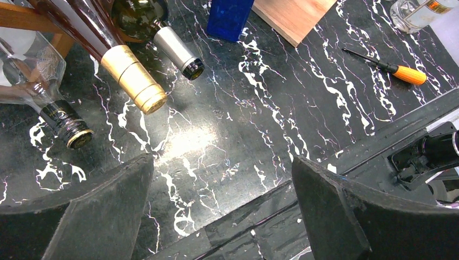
Which way does the gold foil cap seen at column 120, row 62 travel if it's shoved inward, toward the photo's middle, right or left? right
If the blue bottle seen at column 230, row 11 slid steadily rightward across the picture while the wine bottle seen at column 139, row 15 stayed put, would their side-to-side gap shrink at first? no
In a horizontally flipped copy of this photo, which side of the blue bottle seen at column 230, row 11 would the gold foil cap seen at column 120, row 62 be on: right or left? right
